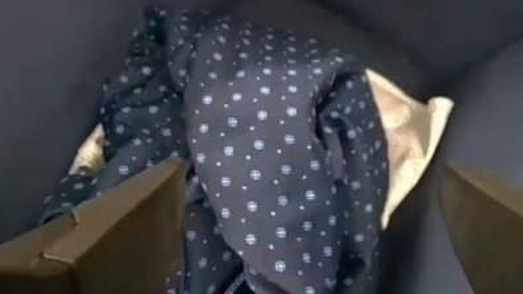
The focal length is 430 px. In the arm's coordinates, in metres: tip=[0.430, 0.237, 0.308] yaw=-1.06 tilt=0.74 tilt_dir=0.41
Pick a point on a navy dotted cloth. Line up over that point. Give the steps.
Navy dotted cloth: pixel (275, 150)
Spot straight below the gripper: (283, 232)
Error right in the picture ≈ -0.003 m
Error up in the picture ≈ 0.037 m
Picture right, in the arm's axes = (cos(yaw), sin(yaw)) = (cos(-1.06), sin(-1.06)) = (0.489, -0.872)
Picture up, in the arm's axes = (-sin(yaw), cos(yaw)) = (0.872, 0.489)
Move = error right × picture right + error up × picture up = -0.003 × (0.489, -0.872) + 0.037 × (0.872, 0.489) = (0.031, 0.021) m
Goal = tip + move = (0.430, 0.237) + (0.031, 0.021) = (0.461, 0.258) m
Distance to move = √(0.031² + 0.021²) = 0.037 m
Lined up to begin with (within 0.02 m)? 0.037 ≥ 0.02, so no
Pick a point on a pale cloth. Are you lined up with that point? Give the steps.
Pale cloth: pixel (414, 129)
Spot straight below the gripper: (283, 232)
Error right in the picture ≈ 0.125 m
Error up in the picture ≈ 0.101 m
Picture right, in the arm's axes = (cos(yaw), sin(yaw)) = (cos(-1.06), sin(-1.06)) = (0.489, -0.872)
Picture up, in the arm's axes = (-sin(yaw), cos(yaw)) = (0.872, 0.489)
Move = error right × picture right + error up × picture up = 0.125 × (0.489, -0.872) + 0.101 × (0.872, 0.489) = (0.149, -0.060) m
Goal = tip + move = (0.430, 0.237) + (0.149, -0.060) = (0.579, 0.177) m
Distance to move = √(0.149² + (-0.060)²) = 0.161 m
Lined up (within 0.02 m)? 0.161 ≥ 0.02, so no
